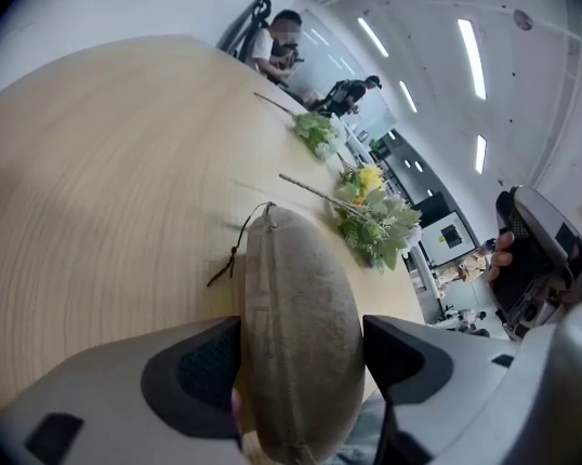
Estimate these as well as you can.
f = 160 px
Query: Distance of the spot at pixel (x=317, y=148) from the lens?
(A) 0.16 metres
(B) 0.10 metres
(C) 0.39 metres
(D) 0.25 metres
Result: C
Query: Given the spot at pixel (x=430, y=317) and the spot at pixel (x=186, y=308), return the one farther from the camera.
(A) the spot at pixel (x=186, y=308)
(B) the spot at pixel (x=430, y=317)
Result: B
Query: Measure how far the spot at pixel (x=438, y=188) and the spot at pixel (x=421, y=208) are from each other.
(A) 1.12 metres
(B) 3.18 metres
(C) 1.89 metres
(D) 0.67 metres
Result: B
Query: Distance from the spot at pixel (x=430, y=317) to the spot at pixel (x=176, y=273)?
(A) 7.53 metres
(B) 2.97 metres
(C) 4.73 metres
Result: C
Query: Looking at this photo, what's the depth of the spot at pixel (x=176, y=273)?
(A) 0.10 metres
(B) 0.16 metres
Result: A
